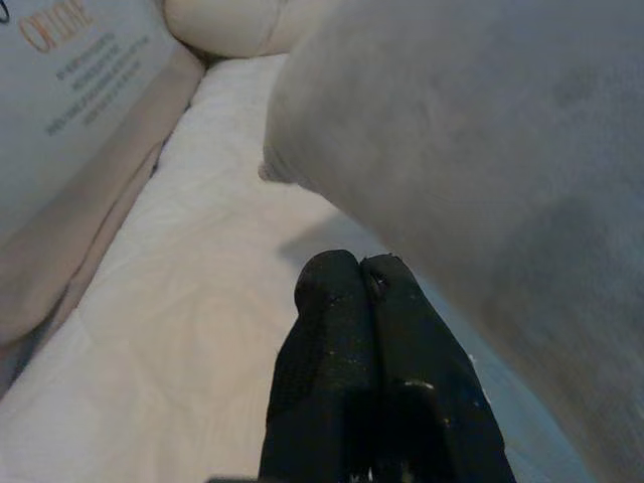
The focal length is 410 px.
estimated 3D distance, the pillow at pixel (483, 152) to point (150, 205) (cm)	50.2
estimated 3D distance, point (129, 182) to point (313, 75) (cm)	46.7
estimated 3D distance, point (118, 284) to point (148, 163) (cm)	27.4
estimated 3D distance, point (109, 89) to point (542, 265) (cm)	70.0
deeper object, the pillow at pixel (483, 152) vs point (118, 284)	point (118, 284)
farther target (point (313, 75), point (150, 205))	point (150, 205)
